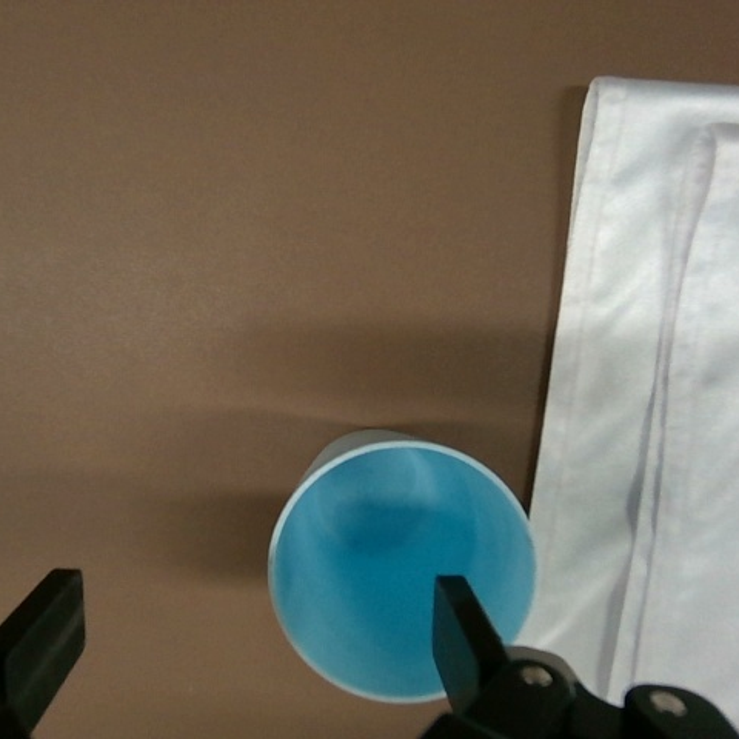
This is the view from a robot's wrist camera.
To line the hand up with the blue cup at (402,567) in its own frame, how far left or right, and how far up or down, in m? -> 0.052 m right, then 0.021 m down
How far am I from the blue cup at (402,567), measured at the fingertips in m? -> ~0.092 m
